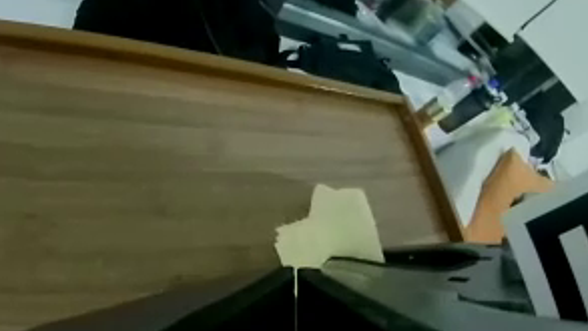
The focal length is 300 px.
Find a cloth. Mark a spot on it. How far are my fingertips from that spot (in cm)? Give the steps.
Where the fingertips would meet: pixel (310, 265), depth ~ 11.0 cm
Cloth: pixel (328, 227), depth ~ 18.8 cm
Forward = object depth - fingertip depth = 18.8 - 11.0 = 7.8 cm
Right of the fingertips ~ 1.7 cm
Down from the fingertips ~ 1.1 cm
Total distance = sqrt(forward**2 + right**2 + down**2) = sqrt(7.8**2 + 1.7**2 + 1.1**2) = 8.1 cm
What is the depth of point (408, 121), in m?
0.328
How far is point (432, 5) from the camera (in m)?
1.363
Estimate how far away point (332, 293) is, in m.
0.084
